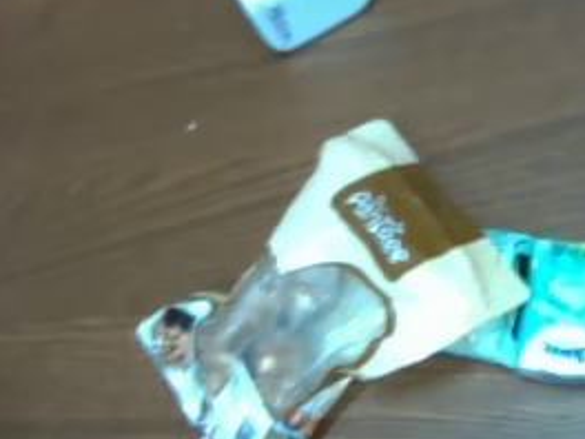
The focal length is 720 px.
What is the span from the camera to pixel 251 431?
0.406m

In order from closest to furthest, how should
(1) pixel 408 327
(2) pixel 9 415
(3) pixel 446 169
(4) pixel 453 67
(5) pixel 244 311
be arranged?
(1) pixel 408 327 → (5) pixel 244 311 → (3) pixel 446 169 → (4) pixel 453 67 → (2) pixel 9 415

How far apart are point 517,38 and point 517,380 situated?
23.7cm

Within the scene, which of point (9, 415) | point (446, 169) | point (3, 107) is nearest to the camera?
point (446, 169)

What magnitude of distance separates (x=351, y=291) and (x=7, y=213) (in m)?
0.357

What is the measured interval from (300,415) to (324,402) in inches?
0.61

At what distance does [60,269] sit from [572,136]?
0.390 m

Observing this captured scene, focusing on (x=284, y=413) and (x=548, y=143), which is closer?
(x=284, y=413)

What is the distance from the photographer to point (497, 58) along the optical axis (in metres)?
0.486

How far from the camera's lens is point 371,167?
42.8 centimetres

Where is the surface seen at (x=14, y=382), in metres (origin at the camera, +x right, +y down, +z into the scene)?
(-0.202, 0.121, 0.547)

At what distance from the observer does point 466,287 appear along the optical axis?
371 millimetres

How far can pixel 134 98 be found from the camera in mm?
627

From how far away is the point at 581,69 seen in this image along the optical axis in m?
0.453

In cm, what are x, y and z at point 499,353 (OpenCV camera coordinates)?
(11.2, 7.2, 37.5)

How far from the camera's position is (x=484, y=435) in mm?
381

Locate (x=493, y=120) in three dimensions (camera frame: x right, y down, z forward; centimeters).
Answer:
(13.3, -6.5, 46.5)

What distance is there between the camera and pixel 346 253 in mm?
406

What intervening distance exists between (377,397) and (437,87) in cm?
21.8

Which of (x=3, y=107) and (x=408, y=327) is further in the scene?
(x=3, y=107)

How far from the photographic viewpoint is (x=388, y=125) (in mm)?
459

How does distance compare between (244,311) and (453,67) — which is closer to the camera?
(244,311)

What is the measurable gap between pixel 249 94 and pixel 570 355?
1.067ft
